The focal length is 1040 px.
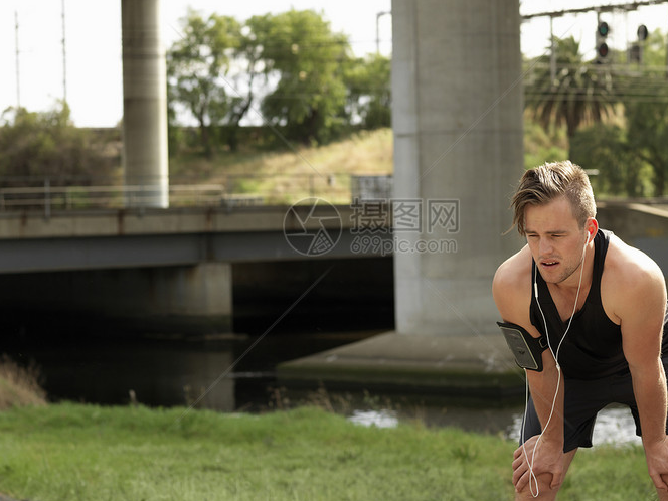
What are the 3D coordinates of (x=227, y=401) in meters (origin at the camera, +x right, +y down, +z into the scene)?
(-1.69, 2.41, 16.65)

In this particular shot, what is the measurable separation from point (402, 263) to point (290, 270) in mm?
16764

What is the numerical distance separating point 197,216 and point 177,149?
3550cm

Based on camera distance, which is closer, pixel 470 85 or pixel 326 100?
pixel 470 85

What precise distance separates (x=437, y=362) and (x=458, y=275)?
163cm

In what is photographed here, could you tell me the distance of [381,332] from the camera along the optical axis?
28326mm

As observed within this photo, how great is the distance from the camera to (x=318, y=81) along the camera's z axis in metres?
63.5

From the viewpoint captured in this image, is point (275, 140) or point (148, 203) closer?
point (148, 203)

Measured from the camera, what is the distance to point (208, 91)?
6140cm

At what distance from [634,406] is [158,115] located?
30461mm

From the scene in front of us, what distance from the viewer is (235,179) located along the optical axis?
52.6 metres

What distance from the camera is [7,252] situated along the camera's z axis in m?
23.8

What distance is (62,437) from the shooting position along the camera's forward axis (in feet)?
36.3

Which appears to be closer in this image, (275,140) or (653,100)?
(653,100)

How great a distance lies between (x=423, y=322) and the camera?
18.5 metres

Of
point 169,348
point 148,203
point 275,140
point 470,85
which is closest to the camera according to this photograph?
point 470,85

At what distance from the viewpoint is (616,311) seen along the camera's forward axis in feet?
10.3

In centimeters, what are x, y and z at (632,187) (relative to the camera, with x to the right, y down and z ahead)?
(1463, -308, 5038)

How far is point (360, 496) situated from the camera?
7372 mm

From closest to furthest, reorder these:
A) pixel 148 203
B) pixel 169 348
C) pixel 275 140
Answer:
1. pixel 169 348
2. pixel 148 203
3. pixel 275 140

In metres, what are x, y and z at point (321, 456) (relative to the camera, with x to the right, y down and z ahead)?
(-0.11, 1.88, 9.52)

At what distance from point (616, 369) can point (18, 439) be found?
26.6ft

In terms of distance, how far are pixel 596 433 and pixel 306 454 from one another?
434 cm
